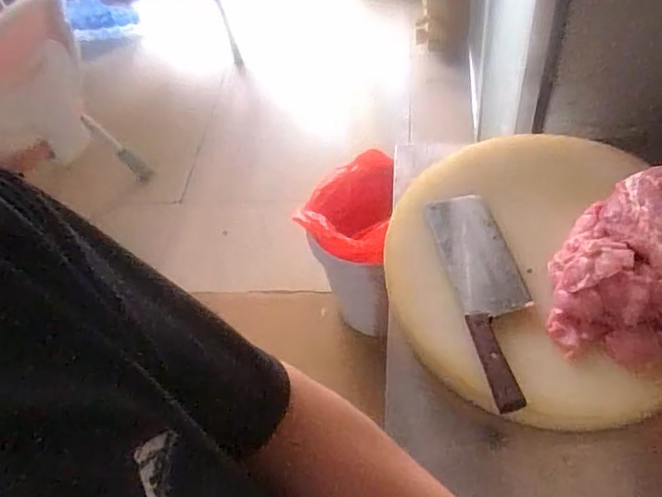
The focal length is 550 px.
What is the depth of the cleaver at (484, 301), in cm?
67.5
